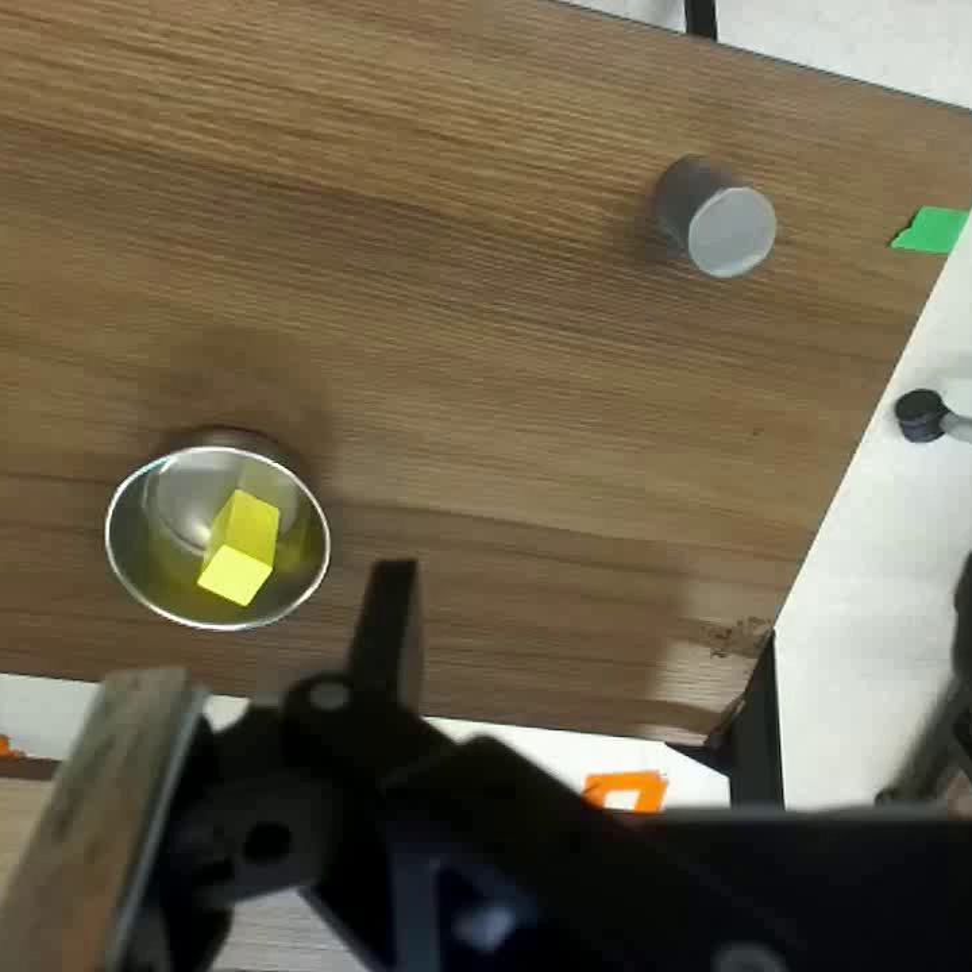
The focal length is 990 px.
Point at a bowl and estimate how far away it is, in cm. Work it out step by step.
Location: (170, 497)
Edge pixels: (131, 595), (305, 479)
Span in pixels = sqrt((305 - 131)^2 + (595 - 479)^2) = 209 px
Real span: about 11.6 cm
Depth = focal length * real span / span in pixels = 990 * 11.6 / 209 = 54.9 cm
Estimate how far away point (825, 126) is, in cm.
50.1
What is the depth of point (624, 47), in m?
0.472
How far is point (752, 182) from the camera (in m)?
0.512
